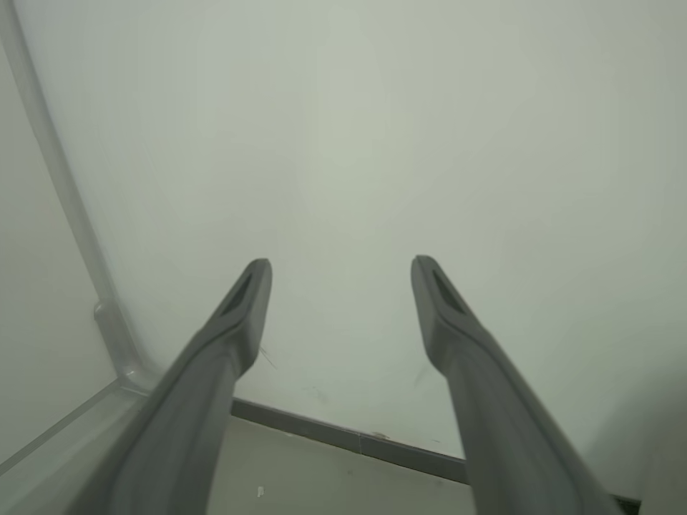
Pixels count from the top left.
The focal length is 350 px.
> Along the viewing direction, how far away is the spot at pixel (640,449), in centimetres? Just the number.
39.6
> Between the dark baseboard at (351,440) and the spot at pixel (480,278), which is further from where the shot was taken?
dark baseboard at (351,440)
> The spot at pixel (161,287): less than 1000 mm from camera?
Yes.
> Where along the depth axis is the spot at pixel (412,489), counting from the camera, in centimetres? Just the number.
51.4
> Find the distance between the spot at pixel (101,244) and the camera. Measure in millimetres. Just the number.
617
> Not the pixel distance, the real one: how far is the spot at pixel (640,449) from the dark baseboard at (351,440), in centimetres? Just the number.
37.2
